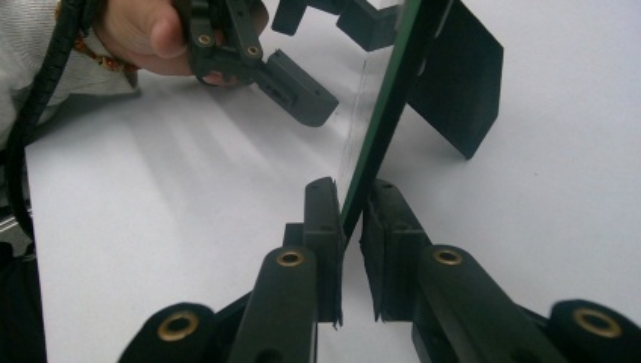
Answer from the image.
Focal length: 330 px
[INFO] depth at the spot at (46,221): 20.5 cm
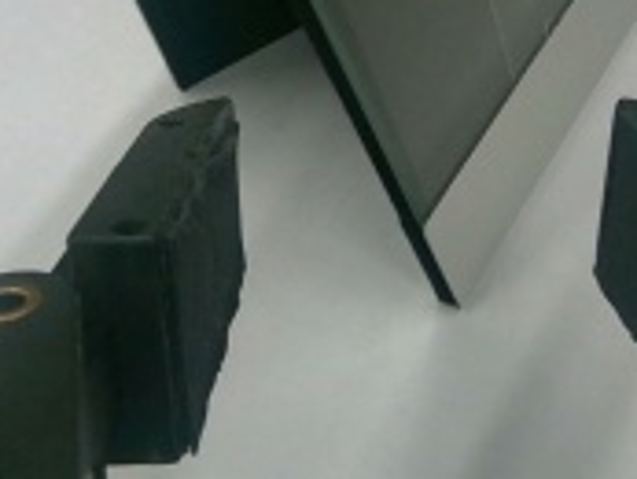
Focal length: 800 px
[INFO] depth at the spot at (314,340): 16.9 cm
